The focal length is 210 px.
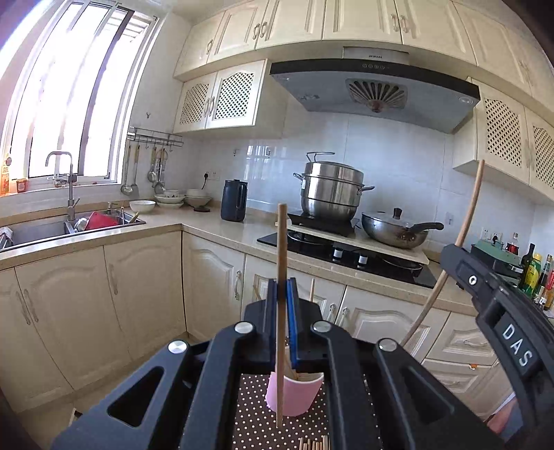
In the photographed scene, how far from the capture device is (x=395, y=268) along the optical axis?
76.7 centimetres

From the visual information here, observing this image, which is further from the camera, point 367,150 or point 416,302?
point 367,150

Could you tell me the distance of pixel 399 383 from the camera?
0.046 m

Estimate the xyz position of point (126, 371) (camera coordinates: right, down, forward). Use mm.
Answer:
(-830, 760, 743)

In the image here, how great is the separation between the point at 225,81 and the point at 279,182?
30.54 inches

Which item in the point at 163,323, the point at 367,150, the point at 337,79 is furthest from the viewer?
the point at 367,150

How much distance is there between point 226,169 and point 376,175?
1.085m

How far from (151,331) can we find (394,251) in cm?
124.1

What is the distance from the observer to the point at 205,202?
5.096ft

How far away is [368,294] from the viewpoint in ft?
2.135

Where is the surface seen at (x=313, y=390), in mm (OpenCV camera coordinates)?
(50, 230, 244)

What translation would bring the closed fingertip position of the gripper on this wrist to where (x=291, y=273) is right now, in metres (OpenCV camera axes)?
(0.045, 0.117, 0.640)

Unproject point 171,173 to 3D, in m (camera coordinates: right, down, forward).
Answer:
(-0.824, -0.447, 1.446)

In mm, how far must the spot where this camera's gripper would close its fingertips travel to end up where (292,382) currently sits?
195

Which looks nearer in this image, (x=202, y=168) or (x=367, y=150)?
(x=367, y=150)

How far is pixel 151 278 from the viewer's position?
0.886 meters

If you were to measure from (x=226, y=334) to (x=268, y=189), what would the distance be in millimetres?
1400

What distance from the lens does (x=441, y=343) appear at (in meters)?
0.536

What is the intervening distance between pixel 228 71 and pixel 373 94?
2.952ft

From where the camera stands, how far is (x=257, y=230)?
1071 millimetres

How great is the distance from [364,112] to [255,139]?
76.6 cm

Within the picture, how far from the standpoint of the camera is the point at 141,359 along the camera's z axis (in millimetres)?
847

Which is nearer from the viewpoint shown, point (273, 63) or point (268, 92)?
point (273, 63)

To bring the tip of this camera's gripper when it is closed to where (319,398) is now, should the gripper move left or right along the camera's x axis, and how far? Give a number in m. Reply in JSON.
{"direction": "right", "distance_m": 0.074}

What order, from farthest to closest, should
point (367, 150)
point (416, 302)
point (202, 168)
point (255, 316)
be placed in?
point (202, 168) → point (367, 150) → point (416, 302) → point (255, 316)

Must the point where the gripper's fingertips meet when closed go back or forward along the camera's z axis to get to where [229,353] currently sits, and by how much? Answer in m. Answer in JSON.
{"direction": "back", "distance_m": 0.067}

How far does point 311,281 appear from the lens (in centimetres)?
74.0
